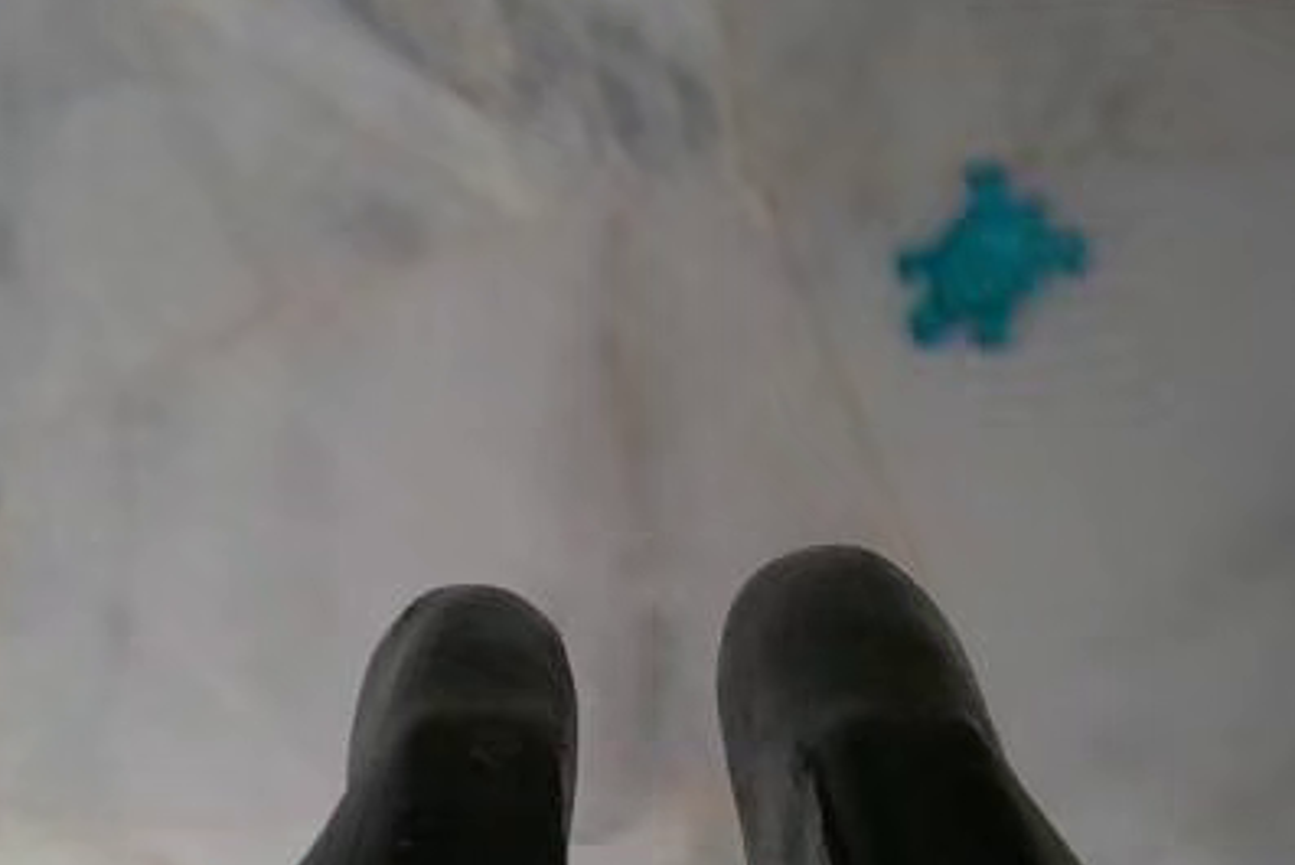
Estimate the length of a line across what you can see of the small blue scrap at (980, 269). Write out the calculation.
Real span ~ 9.5 cm
Endpoints: (915, 341), (1042, 201)
Span in pixels = sqrt((1042 - 915)**2 + (341 - 201)**2) = 189 px
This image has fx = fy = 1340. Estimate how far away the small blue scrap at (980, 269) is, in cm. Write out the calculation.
Distance from the camera = focal length * real span / span in pixels = 1340 * 9.5 / 189 = 67.4 cm
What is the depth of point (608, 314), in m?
0.680
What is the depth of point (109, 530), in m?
0.697
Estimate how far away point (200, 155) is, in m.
0.717
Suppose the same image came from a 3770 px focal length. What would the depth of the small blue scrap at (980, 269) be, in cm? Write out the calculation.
Distance from the camera = focal length * real span / span in pixels = 3770 * 9.5 / 189 = 189.5 cm
